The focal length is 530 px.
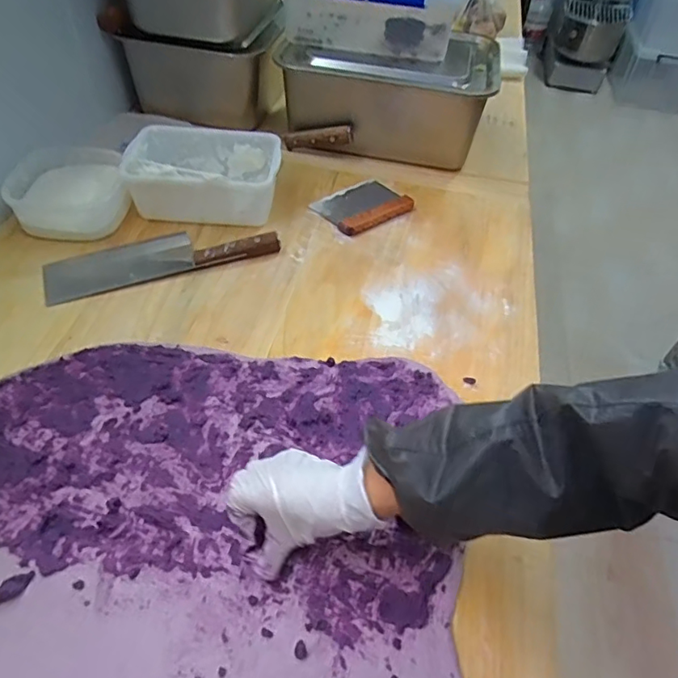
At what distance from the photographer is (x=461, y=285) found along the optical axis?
77.0cm

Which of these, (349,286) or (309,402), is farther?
(349,286)

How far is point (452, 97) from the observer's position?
0.889 meters

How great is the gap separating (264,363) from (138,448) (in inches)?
6.75

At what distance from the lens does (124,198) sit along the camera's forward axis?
795mm

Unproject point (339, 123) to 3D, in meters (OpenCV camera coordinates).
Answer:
(0.002, -0.397, 0.974)

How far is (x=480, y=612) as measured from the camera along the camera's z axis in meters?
0.481

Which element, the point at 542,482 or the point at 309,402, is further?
the point at 309,402

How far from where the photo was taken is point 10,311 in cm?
69.4

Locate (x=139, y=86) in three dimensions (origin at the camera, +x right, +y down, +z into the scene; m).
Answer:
(-0.386, -0.489, 1.025)

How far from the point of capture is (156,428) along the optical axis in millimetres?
573

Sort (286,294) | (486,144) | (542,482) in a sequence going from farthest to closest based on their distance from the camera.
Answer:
(486,144) → (286,294) → (542,482)

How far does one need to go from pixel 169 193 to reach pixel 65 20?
1.328 ft

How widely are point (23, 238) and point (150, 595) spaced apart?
58.3 centimetres

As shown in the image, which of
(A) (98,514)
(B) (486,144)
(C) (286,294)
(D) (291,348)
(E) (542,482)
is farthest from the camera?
(B) (486,144)

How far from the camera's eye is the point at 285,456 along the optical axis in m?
0.497

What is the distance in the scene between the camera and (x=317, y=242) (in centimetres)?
81.8

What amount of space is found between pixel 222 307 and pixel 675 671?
50.98 inches

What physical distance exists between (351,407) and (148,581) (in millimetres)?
263

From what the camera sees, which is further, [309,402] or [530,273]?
[530,273]

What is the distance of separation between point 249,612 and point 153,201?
596 mm

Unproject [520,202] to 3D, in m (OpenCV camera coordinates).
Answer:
(0.316, -0.238, 0.924)

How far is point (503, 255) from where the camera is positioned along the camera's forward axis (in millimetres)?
823
